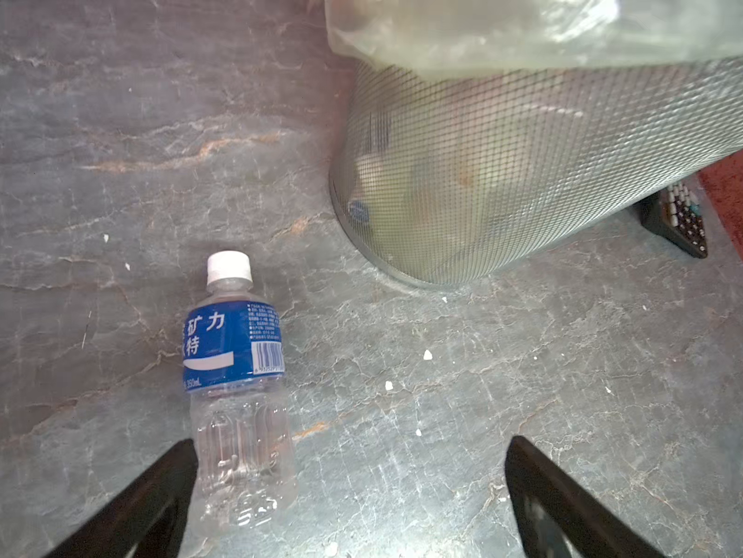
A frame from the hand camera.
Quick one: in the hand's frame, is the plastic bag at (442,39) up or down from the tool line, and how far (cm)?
10.6 cm up
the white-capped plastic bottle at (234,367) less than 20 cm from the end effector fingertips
Yep
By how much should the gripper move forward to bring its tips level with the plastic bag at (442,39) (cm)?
5.6 cm
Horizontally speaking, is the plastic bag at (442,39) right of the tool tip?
Yep
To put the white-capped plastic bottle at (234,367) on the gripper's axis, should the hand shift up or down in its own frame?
Down
